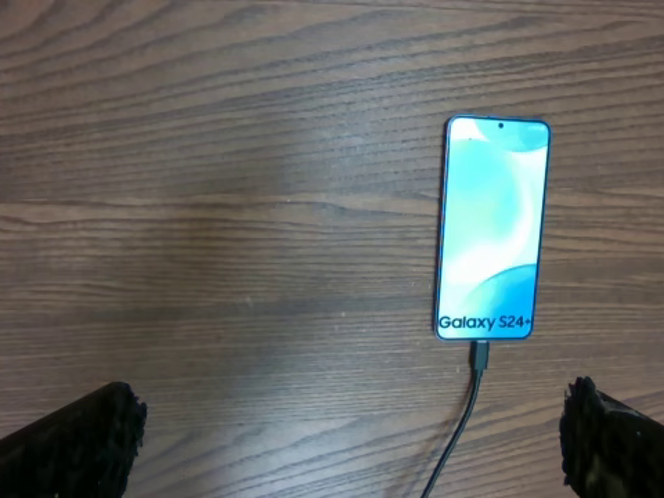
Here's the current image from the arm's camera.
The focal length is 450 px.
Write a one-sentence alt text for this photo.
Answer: A wooden surface seen from above, with a lit-up smartphone plugged into a black cable and dark gripper fingers at the lower corners.
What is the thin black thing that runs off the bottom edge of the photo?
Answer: It is a cable with a plug on its end.
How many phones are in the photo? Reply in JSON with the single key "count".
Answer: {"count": 1}
Give me the range from the camera to the table at (192, 208). Report lengths in mm. No need to be exact. Digits only.
Answer: 298
